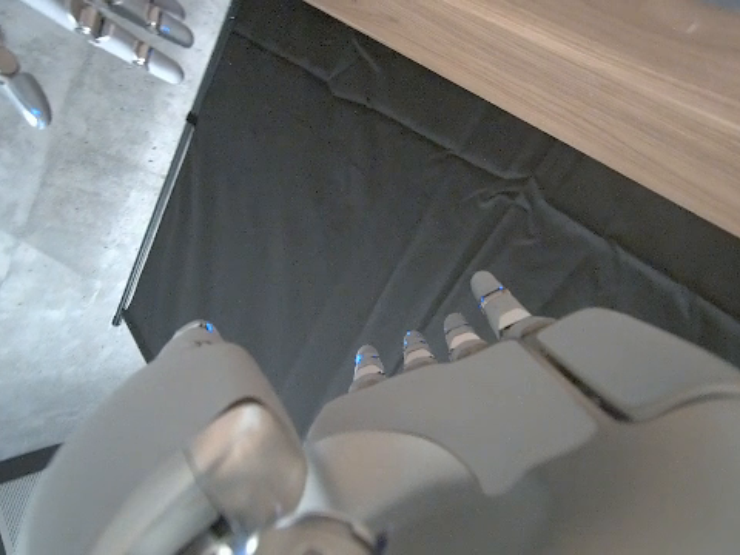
Operator: which of the spot at x=443, y=173 and the spot at x=22, y=420 does the camera see from farther away
Robot: The spot at x=22, y=420.
Operator: Depth to the spot at x=645, y=244, please.
Robot: 0.390 m.
Operator: How far away does the spot at x=544, y=228 sit from the point where this was shot?
Robot: 0.441 m.
Operator: Please tell me the depth of the spot at x=427, y=111 as seen from the camera.
Robot: 0.539 m.
